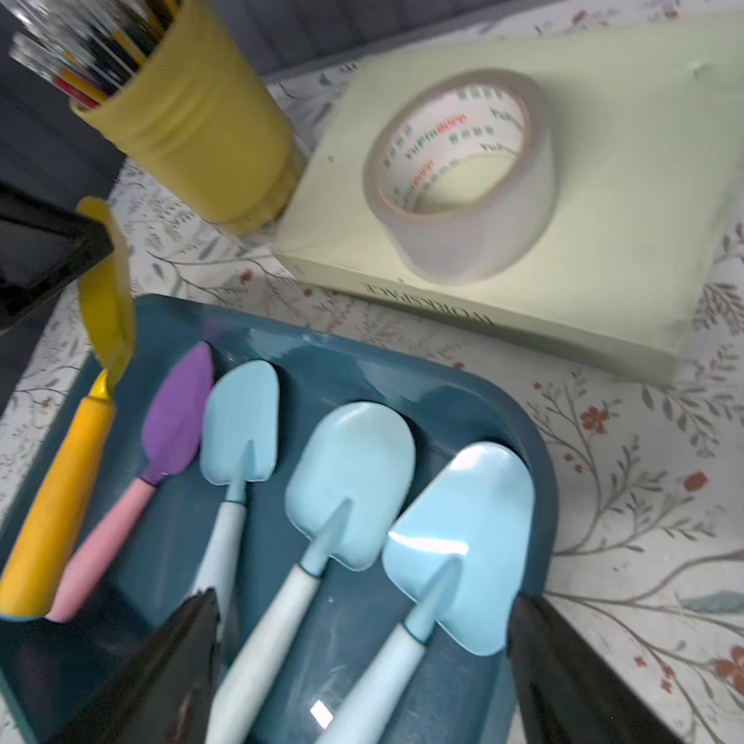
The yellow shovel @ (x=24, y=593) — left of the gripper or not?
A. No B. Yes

B

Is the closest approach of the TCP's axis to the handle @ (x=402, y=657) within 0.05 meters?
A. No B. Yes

A

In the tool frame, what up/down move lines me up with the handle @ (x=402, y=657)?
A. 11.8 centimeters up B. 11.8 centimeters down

B

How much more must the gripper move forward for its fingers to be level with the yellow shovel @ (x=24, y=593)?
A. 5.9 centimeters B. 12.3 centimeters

A

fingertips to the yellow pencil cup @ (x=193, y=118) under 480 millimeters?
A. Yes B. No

A

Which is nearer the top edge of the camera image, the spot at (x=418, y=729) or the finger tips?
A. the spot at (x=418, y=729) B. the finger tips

B

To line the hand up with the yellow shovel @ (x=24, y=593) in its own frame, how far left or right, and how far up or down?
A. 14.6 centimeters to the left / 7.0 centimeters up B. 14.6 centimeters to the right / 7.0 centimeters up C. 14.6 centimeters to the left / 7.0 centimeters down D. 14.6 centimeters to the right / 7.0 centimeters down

C

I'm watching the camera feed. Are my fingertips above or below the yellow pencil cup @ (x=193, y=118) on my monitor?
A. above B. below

B

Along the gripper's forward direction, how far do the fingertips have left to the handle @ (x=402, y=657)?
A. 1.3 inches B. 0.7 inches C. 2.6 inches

C

